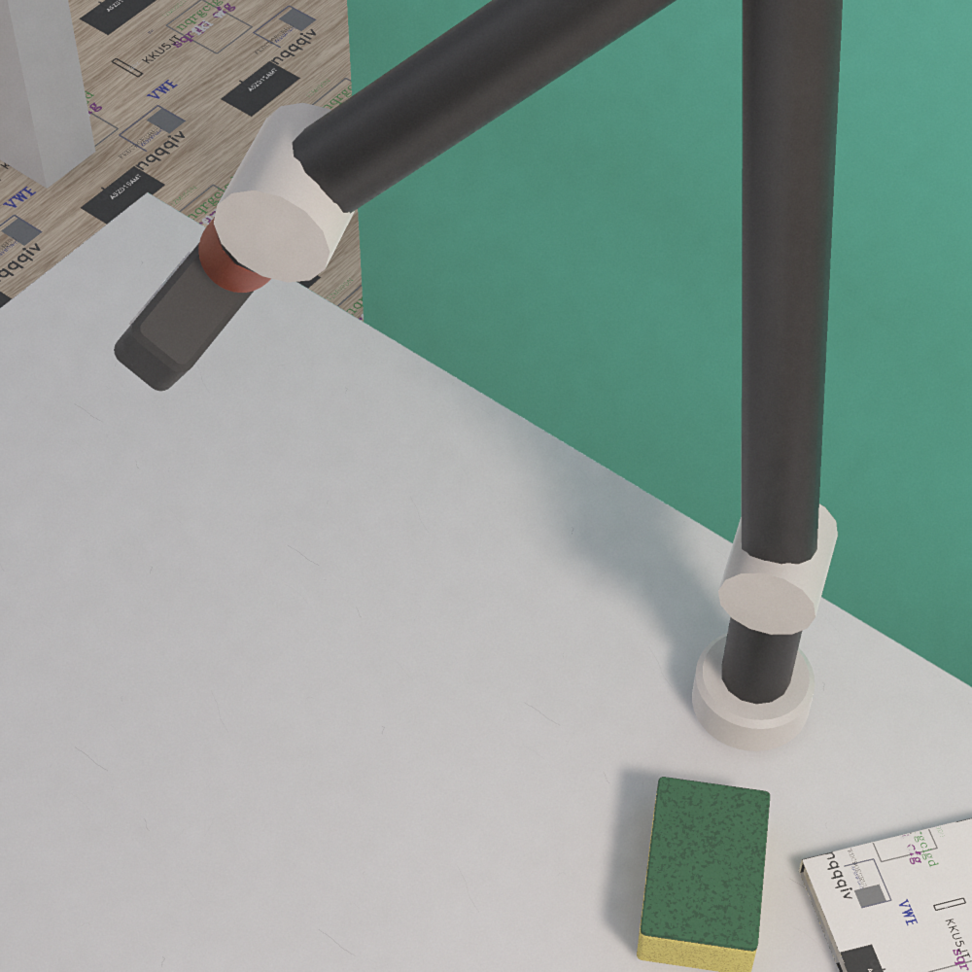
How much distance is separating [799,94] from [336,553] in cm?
59.3

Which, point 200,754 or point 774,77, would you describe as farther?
point 200,754

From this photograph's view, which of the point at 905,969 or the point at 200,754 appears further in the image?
the point at 200,754

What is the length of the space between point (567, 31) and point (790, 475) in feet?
1.091

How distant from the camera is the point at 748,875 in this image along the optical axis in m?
1.250

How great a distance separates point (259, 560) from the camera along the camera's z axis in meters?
1.438

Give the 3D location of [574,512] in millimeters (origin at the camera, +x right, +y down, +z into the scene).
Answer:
(62, 19, 1466)

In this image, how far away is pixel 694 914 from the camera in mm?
1234

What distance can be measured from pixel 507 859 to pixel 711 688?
16.9 cm

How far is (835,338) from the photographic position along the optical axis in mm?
1650

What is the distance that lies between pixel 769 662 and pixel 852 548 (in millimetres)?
539

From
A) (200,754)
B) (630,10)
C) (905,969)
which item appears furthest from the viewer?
(200,754)

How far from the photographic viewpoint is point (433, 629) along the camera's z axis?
1404 millimetres

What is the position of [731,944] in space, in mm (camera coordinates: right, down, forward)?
(142, 266, 1223)

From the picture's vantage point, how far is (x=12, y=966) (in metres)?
1.251

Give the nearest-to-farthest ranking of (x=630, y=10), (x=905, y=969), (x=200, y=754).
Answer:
(x=630, y=10)
(x=905, y=969)
(x=200, y=754)

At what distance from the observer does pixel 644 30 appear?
1.565m

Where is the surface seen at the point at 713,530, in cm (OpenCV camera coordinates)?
(20.8, 4.0, 192.6)

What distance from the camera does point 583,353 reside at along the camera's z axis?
187.9 centimetres

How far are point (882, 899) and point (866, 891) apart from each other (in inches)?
0.40

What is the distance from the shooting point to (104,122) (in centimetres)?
261.7

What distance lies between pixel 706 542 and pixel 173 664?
14.62 inches
